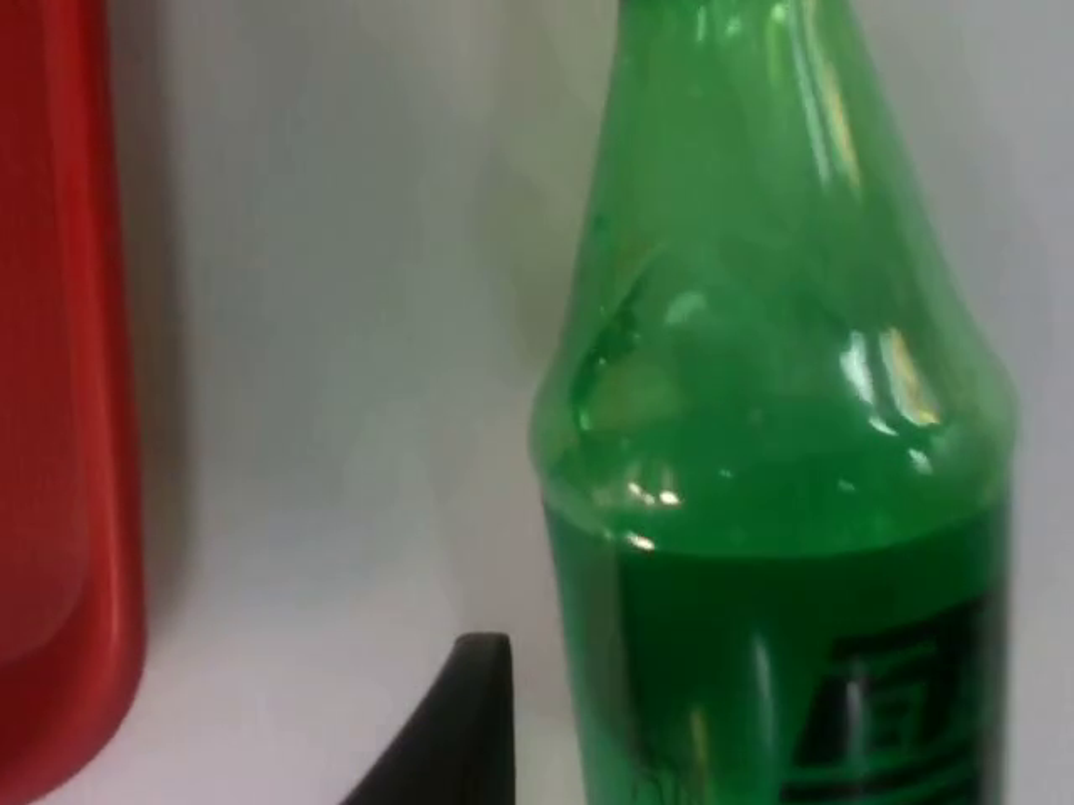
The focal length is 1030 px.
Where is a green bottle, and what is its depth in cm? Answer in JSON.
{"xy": [774, 418], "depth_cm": 15.9}
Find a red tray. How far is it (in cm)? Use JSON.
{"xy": [72, 612], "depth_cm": 15.2}
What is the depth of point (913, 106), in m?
0.160
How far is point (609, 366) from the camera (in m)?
0.162
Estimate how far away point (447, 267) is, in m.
0.157
